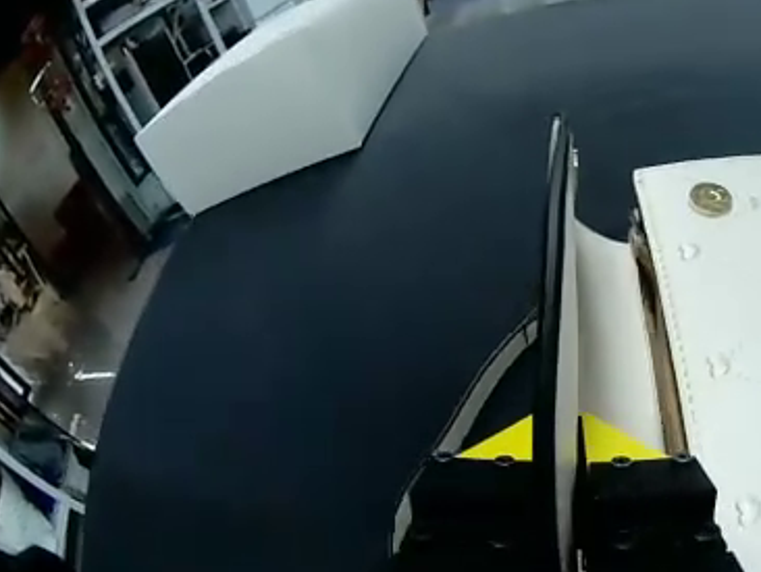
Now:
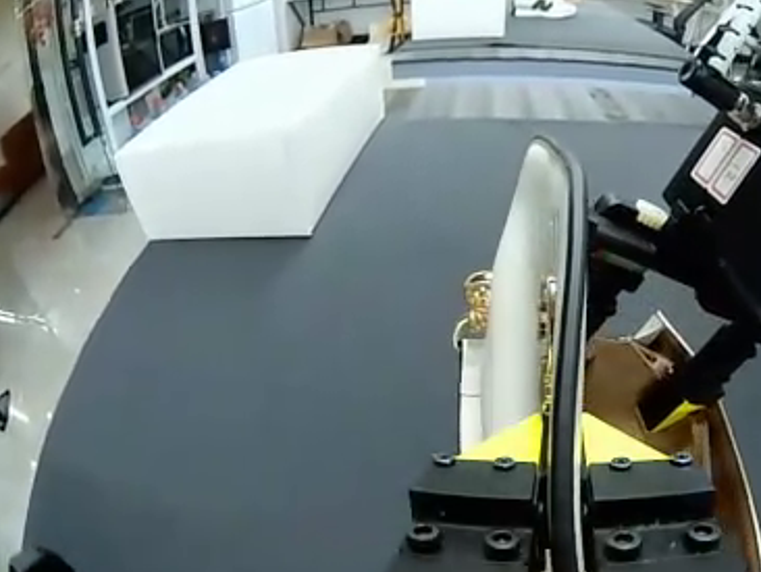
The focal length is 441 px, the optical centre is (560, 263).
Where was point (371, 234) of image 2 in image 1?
[429, 127]
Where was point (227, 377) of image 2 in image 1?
[272, 317]
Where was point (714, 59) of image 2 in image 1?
moved
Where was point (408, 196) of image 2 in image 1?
[466, 85]
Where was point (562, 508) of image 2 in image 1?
on the gripper
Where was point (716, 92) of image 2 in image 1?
moved
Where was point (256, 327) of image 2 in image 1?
[304, 254]
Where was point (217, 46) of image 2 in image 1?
hidden
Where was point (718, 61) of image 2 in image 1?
moved
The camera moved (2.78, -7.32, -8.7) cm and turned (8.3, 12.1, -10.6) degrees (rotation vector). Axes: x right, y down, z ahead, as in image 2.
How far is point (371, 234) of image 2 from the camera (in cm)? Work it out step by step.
Match in image 1: (429, 127)
Lens distortion: too large to triangulate
Depth by eye ≈ 48.6 cm
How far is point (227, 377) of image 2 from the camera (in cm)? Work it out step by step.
Match in image 1: (272, 317)
Lens distortion: too large to triangulate
Depth by eye ≈ 31.0 cm
